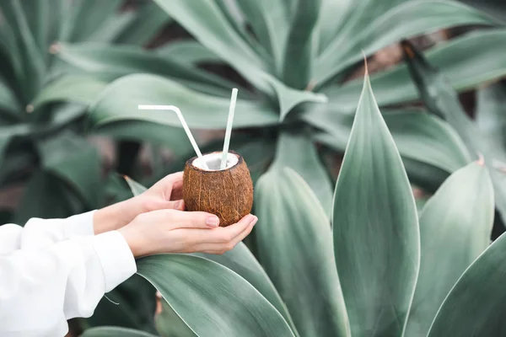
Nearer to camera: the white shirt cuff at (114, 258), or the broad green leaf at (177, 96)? white shirt cuff
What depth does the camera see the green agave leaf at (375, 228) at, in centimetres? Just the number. 117.5
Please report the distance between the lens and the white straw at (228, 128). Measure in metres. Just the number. 1.130
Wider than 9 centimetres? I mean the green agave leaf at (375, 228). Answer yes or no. yes
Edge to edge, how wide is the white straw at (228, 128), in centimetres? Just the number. 0.6
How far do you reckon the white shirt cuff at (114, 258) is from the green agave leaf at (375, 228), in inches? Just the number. 15.1
